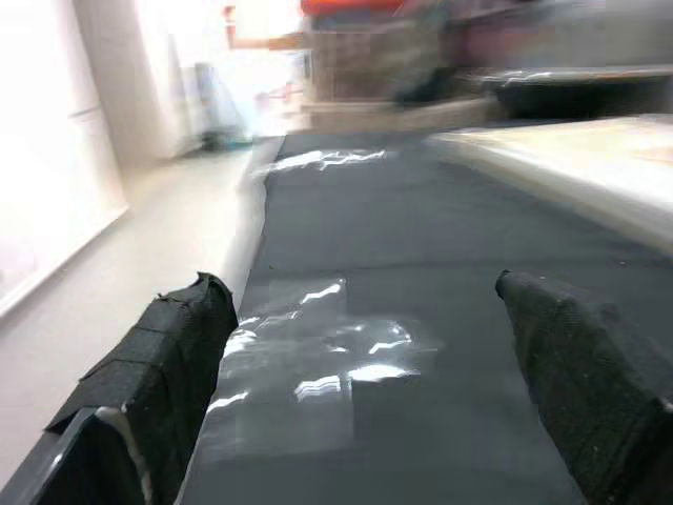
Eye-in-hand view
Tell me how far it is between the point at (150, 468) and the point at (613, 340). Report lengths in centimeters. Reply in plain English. The 3D distance between the point at (150, 468) and the point at (613, 340) comes to 7 cm.
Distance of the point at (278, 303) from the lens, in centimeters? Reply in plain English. The point at (278, 303) sits 30 cm from the camera.
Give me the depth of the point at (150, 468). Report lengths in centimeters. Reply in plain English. Looking through the camera, the point at (150, 468) is about 7 cm away.
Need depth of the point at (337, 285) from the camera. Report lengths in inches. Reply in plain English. The distance between the lens and the point at (337, 285) is 13 in.
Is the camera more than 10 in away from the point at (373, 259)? yes
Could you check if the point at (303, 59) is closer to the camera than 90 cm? no
